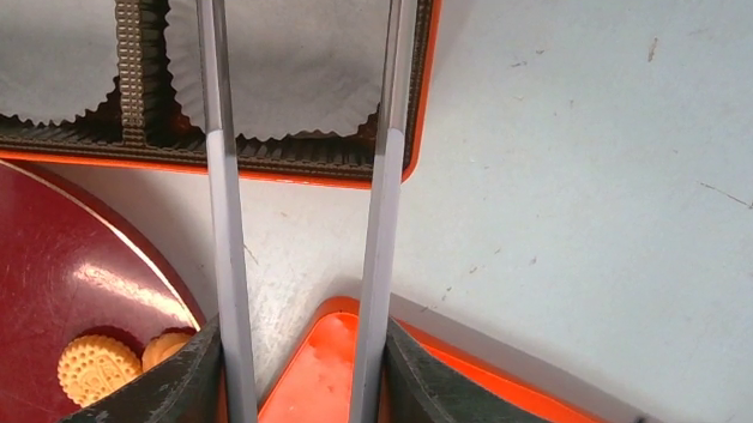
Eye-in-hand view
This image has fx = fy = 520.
Suppose the image is mirrored across its vertical midline. Is the round tan cookie @ 97,367 then left or right of centre? Answer: right
Compared with panning left, does panning the camera right carry more or less chance of the round tan cookie @ 97,367 blocking the middle of the view? Answer: less
